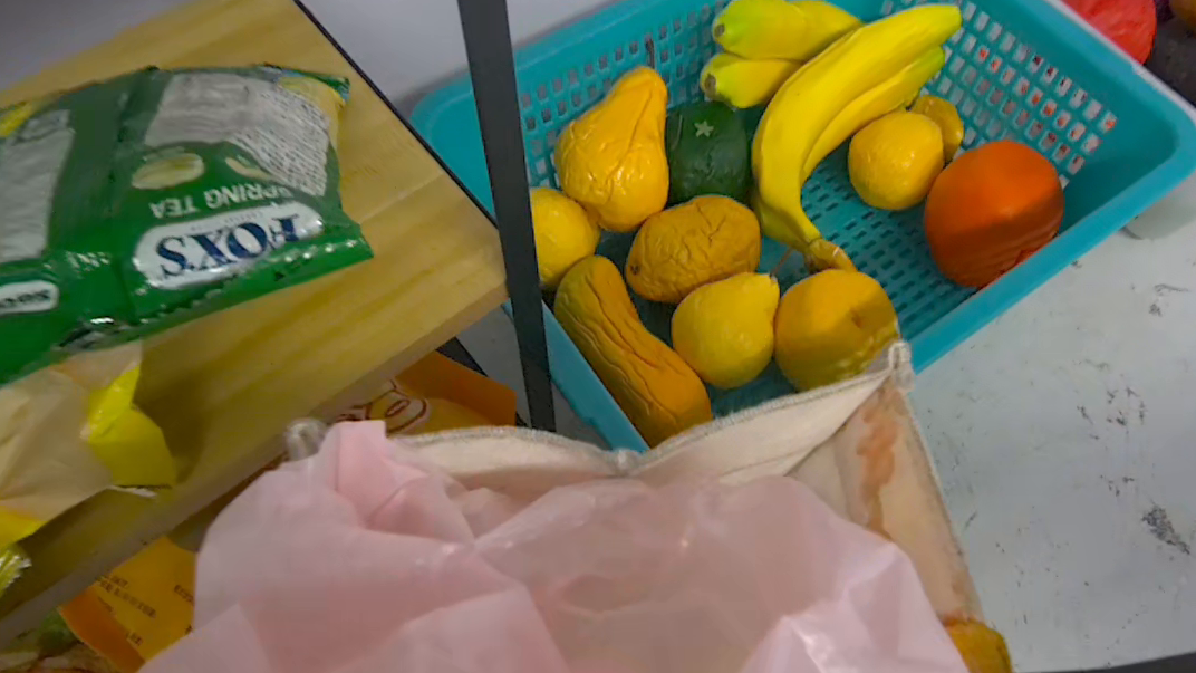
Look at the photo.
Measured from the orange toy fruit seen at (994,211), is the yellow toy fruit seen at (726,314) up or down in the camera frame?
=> down
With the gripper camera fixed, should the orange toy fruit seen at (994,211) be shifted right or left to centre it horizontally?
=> left
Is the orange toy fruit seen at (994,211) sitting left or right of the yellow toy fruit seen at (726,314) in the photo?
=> right
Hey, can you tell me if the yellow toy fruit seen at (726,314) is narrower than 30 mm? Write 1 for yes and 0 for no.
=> 0
